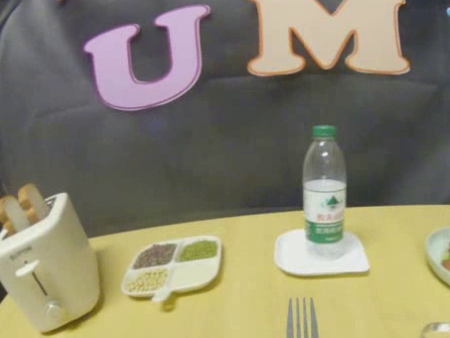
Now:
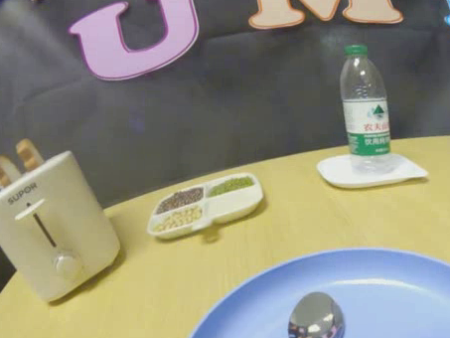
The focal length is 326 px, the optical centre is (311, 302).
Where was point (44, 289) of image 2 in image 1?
[36, 321]
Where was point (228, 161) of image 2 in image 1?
[215, 207]
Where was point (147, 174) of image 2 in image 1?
[141, 206]
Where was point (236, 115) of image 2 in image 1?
[227, 164]
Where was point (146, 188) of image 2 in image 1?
[138, 221]
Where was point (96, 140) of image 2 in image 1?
[99, 169]
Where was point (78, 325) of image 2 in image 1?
out of view
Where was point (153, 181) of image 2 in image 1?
[146, 215]
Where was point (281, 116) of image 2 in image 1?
[269, 170]
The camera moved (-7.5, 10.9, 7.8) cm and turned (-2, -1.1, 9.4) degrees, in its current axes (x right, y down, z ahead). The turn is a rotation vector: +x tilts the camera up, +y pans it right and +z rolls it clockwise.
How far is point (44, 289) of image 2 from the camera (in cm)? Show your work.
Same point in image 1: (36, 321)
Lens distortion: too large to triangulate
Depth ≈ 29.2 cm
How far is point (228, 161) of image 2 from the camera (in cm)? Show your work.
Same point in image 1: (215, 207)
Lens distortion: too large to triangulate
Depth ≈ 64.6 cm
